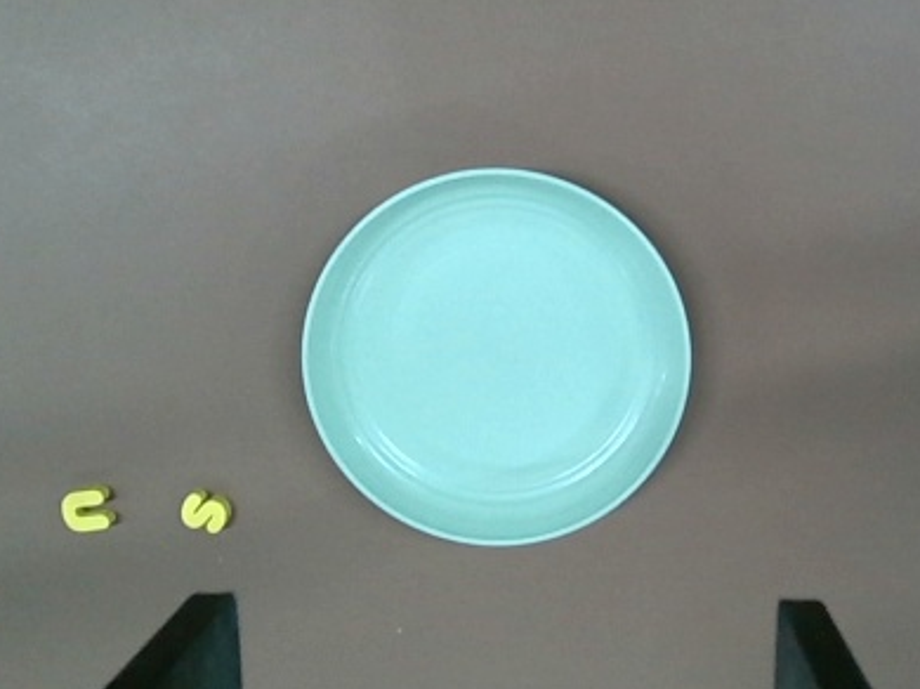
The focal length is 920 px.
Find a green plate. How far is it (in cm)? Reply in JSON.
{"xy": [494, 355], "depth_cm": 48.8}
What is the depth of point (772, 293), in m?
0.488
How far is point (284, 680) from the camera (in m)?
0.526
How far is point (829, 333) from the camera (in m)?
0.492
